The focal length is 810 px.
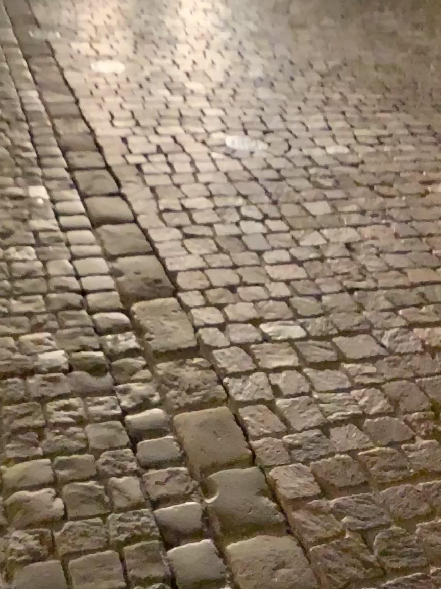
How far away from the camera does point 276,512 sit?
167 cm

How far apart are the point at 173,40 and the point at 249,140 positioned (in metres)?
1.54

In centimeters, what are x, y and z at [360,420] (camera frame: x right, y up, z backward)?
(33, -30, -194)

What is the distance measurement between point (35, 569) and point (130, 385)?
58cm

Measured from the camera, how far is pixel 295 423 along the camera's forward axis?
6.26 feet

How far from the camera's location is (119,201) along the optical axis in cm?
286

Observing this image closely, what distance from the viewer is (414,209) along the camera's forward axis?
300 centimetres

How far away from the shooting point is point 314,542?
1604 millimetres

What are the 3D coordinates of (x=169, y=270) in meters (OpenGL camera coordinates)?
(-0.16, 0.07, -2.47)

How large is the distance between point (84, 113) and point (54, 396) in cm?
199

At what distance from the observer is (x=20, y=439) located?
69.8 inches

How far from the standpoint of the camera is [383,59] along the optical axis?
4.79 m

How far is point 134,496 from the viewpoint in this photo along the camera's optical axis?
5.50 feet

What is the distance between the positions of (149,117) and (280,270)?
1.39 m

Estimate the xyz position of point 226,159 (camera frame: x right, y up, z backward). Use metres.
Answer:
(0.02, 0.54, -3.27)

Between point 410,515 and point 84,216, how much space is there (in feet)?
5.01

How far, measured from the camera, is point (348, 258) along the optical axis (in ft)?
8.59
